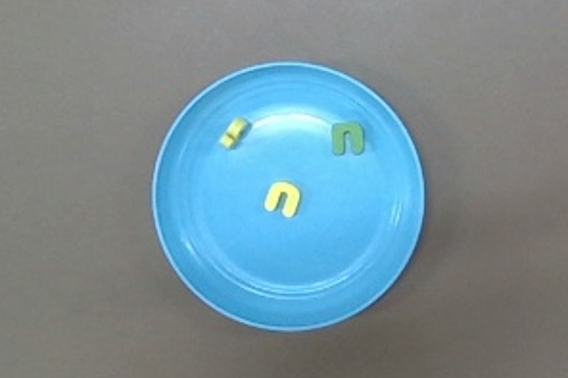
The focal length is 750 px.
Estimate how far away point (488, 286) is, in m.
0.571
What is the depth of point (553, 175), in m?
0.567
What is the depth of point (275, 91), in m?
0.551
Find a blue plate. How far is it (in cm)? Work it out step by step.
Position in the image: (304, 265)
Opposite edges: (154, 196), (423, 196)
Apparent size = 423 - 154 = 269 px
Real size ≈ 19.6 cm
Depth = focal length × real size / apparent size = 750 × 19.6 / 269 = 54.6 cm
